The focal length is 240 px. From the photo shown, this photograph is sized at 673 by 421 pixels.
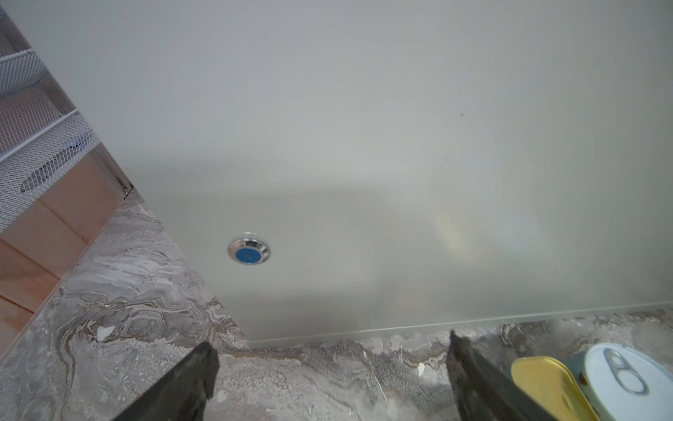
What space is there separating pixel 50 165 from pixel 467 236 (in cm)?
47.8

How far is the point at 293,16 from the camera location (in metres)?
0.077

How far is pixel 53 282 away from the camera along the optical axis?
384 mm

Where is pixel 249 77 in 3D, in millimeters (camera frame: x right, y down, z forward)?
(-30, -48, 88)

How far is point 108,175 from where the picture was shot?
47.8 cm

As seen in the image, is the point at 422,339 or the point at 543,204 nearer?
the point at 543,204

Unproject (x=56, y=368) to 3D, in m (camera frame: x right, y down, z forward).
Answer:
(-0.315, 0.163, 0.270)

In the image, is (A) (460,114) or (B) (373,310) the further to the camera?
(B) (373,310)

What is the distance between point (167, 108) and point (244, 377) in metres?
0.267

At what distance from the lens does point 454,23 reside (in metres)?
0.081

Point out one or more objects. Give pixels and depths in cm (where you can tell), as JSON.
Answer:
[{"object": "pull-tab can", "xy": [626, 375]}, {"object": "gold tin", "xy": [546, 386], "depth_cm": 20.8}, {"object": "round blue lock", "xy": [249, 250], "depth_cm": 15.4}]

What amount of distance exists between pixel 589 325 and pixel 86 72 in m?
0.482

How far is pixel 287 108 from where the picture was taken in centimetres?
9.6

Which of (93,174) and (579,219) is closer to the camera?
(579,219)

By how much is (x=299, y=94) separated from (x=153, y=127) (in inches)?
2.44

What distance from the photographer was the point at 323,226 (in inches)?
5.74

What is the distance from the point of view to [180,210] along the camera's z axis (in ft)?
0.423

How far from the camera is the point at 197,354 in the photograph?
8.3cm
